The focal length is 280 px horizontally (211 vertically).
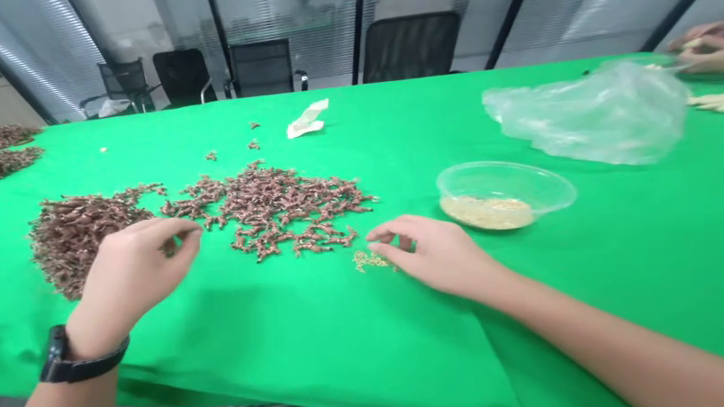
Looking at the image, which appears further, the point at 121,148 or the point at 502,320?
the point at 121,148

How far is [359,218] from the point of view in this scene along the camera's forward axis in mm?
448

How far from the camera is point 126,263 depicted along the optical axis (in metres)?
0.18

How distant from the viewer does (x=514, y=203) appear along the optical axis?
0.49 meters

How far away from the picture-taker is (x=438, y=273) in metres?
0.30

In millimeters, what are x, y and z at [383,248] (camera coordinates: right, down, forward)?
(21, 70, 351)

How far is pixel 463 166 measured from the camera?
45.1 centimetres

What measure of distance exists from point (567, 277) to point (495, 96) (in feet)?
1.46

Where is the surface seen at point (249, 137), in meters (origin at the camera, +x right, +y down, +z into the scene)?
(-0.292, -0.237, 0.720)

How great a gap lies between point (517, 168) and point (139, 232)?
46.4 cm

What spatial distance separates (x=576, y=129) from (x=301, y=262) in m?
0.52

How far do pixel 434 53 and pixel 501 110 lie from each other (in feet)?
4.15

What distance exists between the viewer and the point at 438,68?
5.635 feet

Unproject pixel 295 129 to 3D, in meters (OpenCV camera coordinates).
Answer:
(-0.169, -0.252, 0.728)

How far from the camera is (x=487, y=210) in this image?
46.8cm

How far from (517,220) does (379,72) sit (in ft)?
4.80

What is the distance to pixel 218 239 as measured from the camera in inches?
14.94

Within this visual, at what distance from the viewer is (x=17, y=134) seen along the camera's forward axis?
76.0cm

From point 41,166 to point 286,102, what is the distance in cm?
80.5
